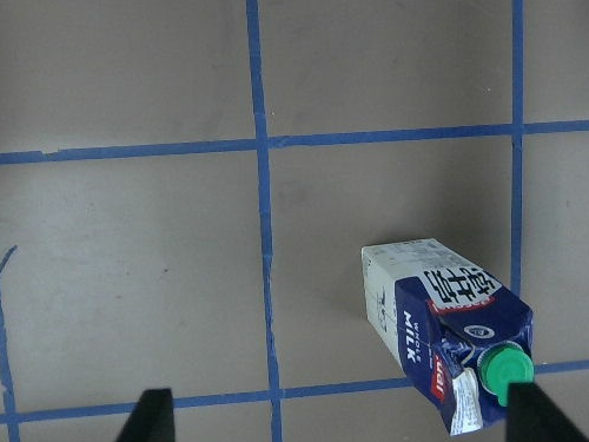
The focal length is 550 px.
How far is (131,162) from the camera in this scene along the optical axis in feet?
1.57

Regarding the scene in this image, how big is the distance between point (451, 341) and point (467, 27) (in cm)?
29.2

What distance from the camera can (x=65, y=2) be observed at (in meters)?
0.45

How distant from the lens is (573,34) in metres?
0.49

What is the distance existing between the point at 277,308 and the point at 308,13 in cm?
26.7

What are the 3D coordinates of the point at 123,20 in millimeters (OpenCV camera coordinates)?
(-145, -169, 456)

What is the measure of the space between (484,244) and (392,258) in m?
0.12

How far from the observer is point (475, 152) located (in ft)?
1.65

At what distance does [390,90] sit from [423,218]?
4.83 inches

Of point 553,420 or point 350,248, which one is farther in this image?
point 350,248

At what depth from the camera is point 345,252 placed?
0.51 metres

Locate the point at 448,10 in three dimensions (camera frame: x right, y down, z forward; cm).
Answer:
(13.6, -18.6, 47.7)

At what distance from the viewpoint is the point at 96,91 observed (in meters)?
0.47

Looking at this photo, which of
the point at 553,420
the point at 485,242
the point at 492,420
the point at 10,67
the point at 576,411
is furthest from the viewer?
the point at 576,411

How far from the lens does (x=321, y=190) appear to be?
0.50 metres

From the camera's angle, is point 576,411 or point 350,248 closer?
point 350,248

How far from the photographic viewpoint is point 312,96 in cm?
48.2

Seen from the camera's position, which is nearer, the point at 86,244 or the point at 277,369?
the point at 86,244

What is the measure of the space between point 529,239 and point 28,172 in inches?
18.18

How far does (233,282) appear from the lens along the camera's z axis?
508 millimetres

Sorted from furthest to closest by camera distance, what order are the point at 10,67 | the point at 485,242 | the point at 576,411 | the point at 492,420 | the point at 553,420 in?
the point at 576,411, the point at 485,242, the point at 10,67, the point at 492,420, the point at 553,420

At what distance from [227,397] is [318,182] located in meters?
0.22

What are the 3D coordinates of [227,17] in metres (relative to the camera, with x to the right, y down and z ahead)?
(-0.057, -0.175, 0.463)
